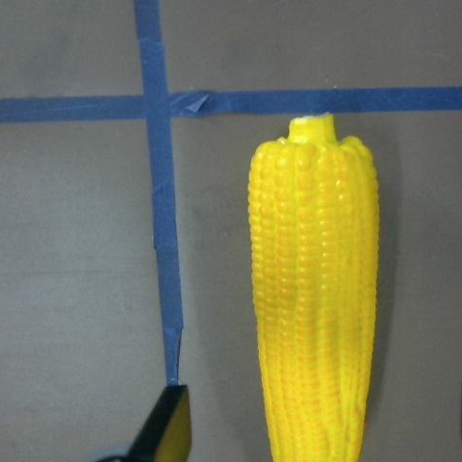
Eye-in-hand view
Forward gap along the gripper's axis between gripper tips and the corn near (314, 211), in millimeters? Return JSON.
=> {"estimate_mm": 8}
